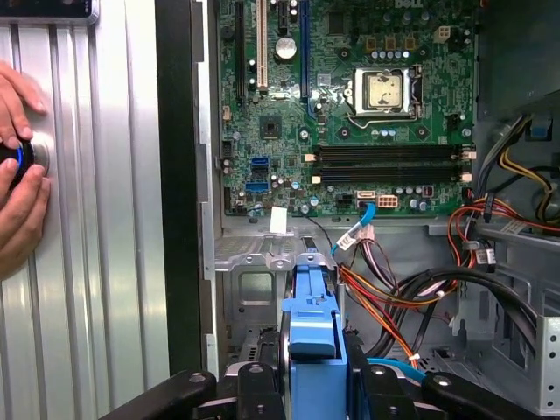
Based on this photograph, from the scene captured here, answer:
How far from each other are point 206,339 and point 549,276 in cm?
23.6

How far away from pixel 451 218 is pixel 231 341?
255 mm

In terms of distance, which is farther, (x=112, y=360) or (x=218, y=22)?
(x=112, y=360)

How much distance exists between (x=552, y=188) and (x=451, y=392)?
0.892 feet

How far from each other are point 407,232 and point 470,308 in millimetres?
90

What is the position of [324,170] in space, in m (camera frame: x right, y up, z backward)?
(0.043, 0.042, -0.334)

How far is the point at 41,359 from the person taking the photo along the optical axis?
0.38 meters

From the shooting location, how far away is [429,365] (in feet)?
1.13

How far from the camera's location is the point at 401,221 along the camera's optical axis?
351 millimetres

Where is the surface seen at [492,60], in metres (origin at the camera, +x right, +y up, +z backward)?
(0.198, 0.143, -0.319)

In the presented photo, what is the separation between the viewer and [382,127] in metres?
0.34

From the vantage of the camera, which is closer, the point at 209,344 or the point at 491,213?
the point at 209,344

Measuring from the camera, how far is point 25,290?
37.2 cm

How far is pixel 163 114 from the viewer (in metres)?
0.18

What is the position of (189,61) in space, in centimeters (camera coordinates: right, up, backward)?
(-4.8, 8.0, -18.1)

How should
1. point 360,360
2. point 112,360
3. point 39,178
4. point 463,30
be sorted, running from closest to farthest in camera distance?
1. point 360,360
2. point 463,30
3. point 39,178
4. point 112,360

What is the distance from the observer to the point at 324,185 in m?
0.34

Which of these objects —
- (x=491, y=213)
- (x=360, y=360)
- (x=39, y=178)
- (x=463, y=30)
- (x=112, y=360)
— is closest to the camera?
(x=360, y=360)

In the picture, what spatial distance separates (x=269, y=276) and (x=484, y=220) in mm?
217

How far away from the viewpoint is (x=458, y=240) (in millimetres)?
341

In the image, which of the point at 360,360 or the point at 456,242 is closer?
the point at 360,360

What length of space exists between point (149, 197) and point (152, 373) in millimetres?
192

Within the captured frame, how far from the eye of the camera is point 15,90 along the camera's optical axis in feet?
1.12
